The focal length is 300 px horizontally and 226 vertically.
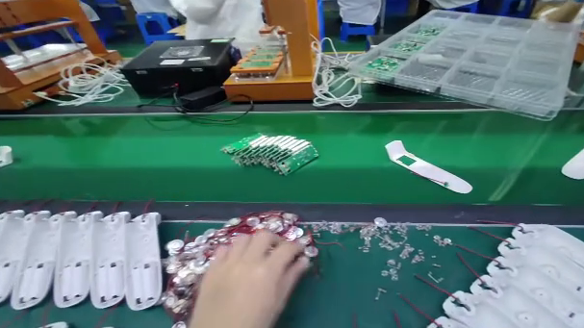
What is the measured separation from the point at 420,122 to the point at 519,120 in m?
0.253

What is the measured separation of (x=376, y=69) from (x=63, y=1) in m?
0.909

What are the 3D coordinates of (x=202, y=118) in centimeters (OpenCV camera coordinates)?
(-19.7, -13.8, 68.3)

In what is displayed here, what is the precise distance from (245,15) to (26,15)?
2.009 feet

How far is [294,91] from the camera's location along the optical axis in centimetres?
64.8

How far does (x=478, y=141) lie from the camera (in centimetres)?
64.4

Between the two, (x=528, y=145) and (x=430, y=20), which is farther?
(x=430, y=20)

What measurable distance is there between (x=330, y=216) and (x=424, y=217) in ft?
0.406

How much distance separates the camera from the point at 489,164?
0.540m

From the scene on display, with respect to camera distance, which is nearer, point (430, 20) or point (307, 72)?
point (307, 72)

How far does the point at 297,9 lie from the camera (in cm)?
53.9

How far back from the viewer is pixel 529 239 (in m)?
0.336

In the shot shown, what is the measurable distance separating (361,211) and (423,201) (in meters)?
0.093

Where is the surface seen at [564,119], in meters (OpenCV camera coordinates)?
(0.613, -0.129, 0.590)

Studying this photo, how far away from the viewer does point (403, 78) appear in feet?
1.715

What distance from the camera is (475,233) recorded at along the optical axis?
358 mm

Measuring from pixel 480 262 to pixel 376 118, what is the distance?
21.64 inches

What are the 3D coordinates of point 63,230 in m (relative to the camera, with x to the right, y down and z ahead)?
(-0.291, 0.110, 0.439)

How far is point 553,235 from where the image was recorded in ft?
1.095

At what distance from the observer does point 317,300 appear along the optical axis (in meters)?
0.337
